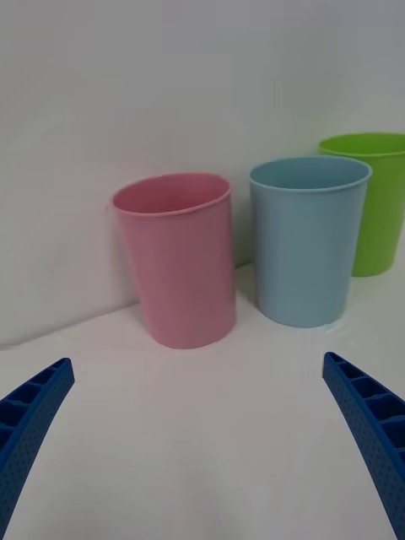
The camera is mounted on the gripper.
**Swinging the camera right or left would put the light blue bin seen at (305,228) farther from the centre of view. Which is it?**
left

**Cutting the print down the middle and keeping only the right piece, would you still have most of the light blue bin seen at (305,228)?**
yes

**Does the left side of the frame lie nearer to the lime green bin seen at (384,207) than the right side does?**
no

